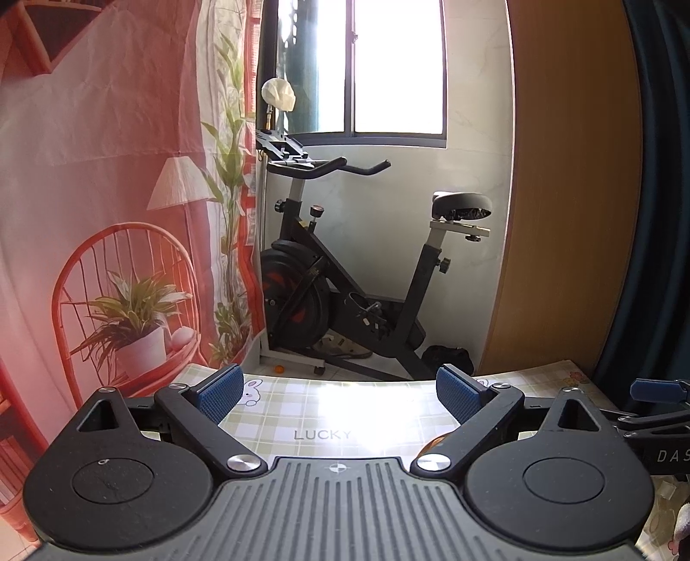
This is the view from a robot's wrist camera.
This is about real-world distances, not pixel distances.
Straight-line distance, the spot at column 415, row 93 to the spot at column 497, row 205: 65 centimetres.
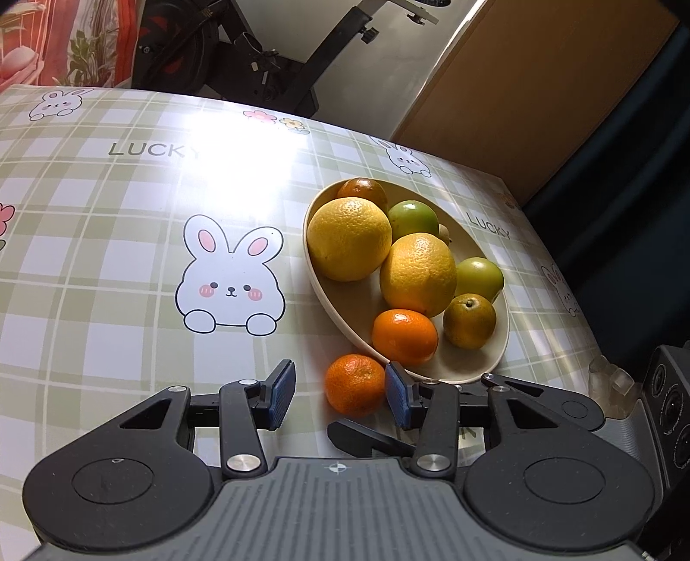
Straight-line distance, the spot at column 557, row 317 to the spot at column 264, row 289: 38 centimetres.
